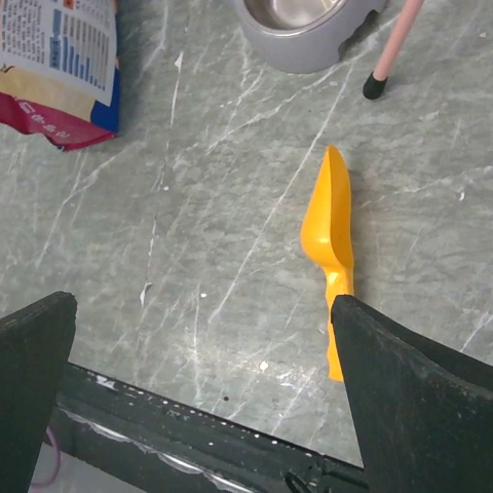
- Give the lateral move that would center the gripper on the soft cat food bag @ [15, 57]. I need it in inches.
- left by 7.9 inches
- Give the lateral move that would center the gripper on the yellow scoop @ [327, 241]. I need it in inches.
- right by 4.2 inches
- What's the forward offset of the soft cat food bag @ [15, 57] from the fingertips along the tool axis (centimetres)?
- around 35.3 centimetres
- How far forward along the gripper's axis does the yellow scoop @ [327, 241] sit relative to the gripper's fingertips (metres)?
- around 0.187 metres
